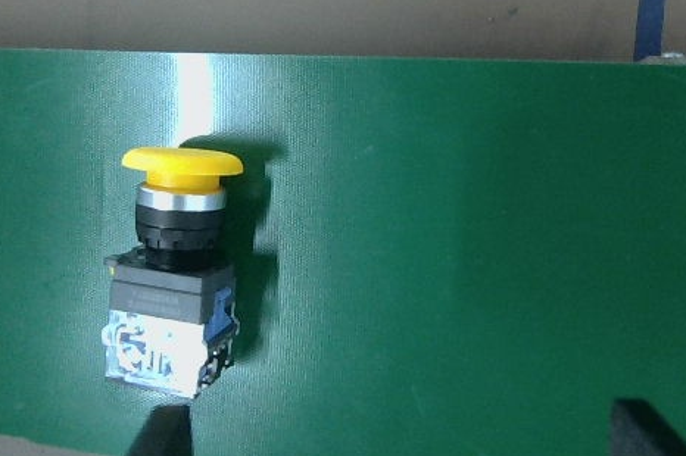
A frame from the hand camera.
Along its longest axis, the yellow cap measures 0.032 metres.
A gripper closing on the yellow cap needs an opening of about 0.016 metres.
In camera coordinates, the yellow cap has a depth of 0.228 metres.
